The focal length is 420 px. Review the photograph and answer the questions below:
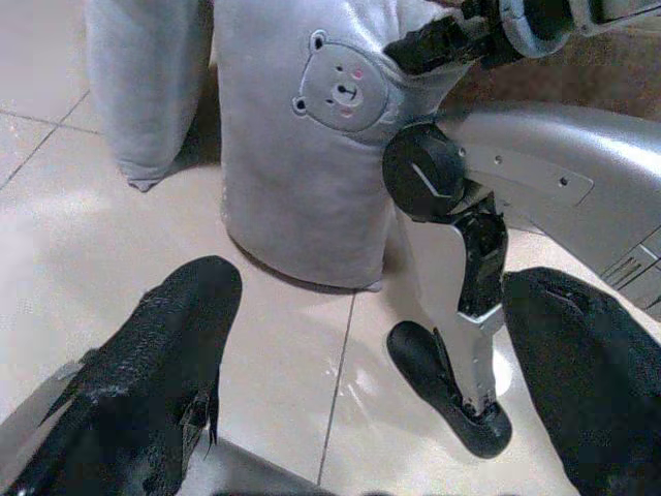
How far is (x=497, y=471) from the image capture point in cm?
54.4

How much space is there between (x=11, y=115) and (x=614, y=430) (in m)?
0.940

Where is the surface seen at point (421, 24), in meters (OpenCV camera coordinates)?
(0.066, -0.180, 0.335)

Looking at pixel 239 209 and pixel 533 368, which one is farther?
pixel 239 209

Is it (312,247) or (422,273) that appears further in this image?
(312,247)

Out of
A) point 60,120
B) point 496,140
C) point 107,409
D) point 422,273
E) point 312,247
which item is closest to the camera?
point 107,409

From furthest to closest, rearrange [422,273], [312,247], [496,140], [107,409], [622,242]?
[312,247]
[422,273]
[496,140]
[622,242]
[107,409]

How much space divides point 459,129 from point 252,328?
40.1 centimetres

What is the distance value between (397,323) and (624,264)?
417 millimetres

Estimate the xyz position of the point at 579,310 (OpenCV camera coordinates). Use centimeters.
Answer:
(4.4, 1.1, 7.6)

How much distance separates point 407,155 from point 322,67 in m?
0.109

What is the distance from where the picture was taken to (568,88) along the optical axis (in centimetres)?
47.1

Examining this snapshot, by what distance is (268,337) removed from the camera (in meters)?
0.598

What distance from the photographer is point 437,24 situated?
0.294 meters

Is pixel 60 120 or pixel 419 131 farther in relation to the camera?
pixel 60 120

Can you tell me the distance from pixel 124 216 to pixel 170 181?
0.092 m

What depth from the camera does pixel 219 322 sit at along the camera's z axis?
8.8 cm

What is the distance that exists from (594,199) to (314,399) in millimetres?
436

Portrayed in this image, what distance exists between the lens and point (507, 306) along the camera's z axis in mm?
103

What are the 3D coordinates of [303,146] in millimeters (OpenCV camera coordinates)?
(-36, -103, 423)

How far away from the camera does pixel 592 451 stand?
72mm

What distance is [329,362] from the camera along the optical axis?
0.596 metres

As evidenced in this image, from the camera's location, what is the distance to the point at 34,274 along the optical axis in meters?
0.585
